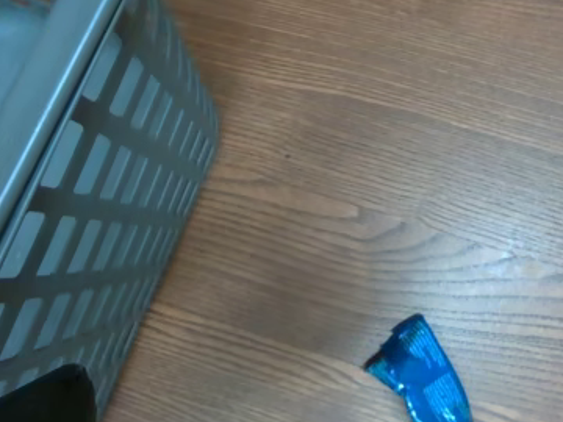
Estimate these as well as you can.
depth of the point at column 469, row 24	16.5 inches
lens-to-point at column 200, row 183 distance	16.0 inches
which farther the point at column 279, row 394 vs the point at column 47, row 196	the point at column 279, row 394
farther from camera (the point at column 335, row 416 vs the point at column 17, row 111)	the point at column 335, row 416
camera depth of the point at column 17, row 238	7.7 inches
est. distance the point at column 335, row 416 to the point at column 200, row 183	8.4 inches
d(the point at column 17, row 111, the point at column 469, row 24)	14.9 inches
